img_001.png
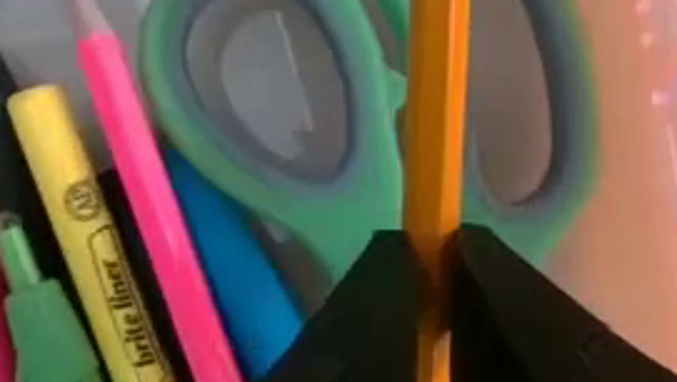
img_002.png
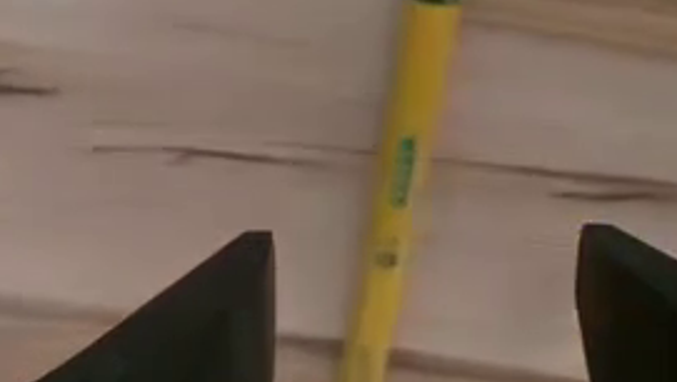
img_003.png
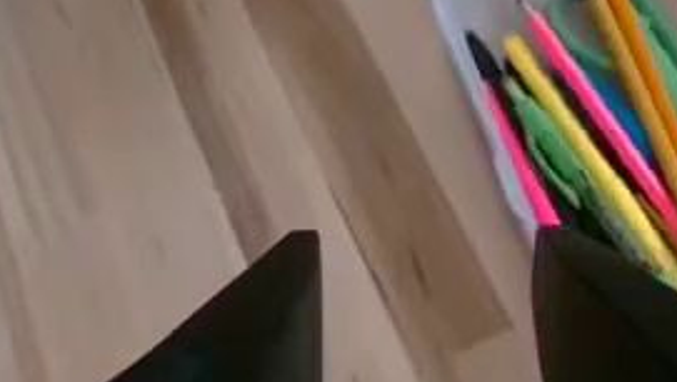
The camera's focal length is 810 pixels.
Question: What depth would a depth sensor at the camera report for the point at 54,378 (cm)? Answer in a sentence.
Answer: From the lens, the point at 54,378 is about 32.4 cm away.

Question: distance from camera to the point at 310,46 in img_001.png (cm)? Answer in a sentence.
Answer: Seen from the camera, the point at 310,46 in img_001.png lies at a depth of 14.0 cm.

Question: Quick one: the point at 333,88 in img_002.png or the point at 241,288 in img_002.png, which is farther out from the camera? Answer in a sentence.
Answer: From the camera's viewpoint, the farther of the point at 241,288 in img_002.png and the point at 333,88 in img_002.png is the point at 333,88 in img_002.png.

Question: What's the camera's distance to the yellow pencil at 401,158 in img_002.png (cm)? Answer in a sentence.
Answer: The z-distance from the camera to the yellow pencil at 401,158 in img_002.png is 11.4 cm.

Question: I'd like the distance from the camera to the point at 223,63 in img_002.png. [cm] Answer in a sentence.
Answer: Looking through the camera, the point at 223,63 in img_002.png is about 11.5 cm away.

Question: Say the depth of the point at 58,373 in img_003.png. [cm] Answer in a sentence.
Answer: The point at 58,373 in img_003.png lies at roughly 32.5 cm from the camera.

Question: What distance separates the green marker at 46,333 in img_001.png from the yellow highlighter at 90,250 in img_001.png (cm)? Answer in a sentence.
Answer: As the crow flies, the green marker at 46,333 in img_001.png to the yellow highlighter at 90,250 in img_001.png is 1.5 cm.

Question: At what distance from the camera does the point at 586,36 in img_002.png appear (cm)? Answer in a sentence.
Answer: The distance from the camera to the point at 586,36 in img_002.png comes out to 10.5 cm.

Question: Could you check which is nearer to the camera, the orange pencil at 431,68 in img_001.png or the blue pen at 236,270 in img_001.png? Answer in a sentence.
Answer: From the camera's viewpoint, the closer of the orange pencil at 431,68 in img_001.png and the blue pen at 236,270 in img_001.png is the orange pencil.

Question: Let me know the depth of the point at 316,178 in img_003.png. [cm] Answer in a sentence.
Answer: Looking through the camera, the point at 316,178 in img_003.png is about 34.7 cm away.

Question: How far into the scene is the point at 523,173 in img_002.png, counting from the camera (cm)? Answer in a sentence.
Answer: The point at 523,173 in img_002.png has a depth from the camera of 11.7 cm.

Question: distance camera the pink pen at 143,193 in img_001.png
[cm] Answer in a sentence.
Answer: The distance from the camera to the pink pen at 143,193 in img_001.png comes out to 13.2 cm.

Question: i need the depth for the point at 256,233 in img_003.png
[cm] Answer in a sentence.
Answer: The point at 256,233 in img_003.png is at a depth of 34.0 cm.

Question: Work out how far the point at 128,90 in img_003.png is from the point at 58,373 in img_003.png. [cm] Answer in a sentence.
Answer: The distance of the point at 128,90 in img_003.png from the point at 58,373 in img_003.png is about 12.3 cm.

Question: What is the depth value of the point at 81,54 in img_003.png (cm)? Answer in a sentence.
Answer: The point at 81,54 in img_003.png has a depth from the camera of 36.8 cm.

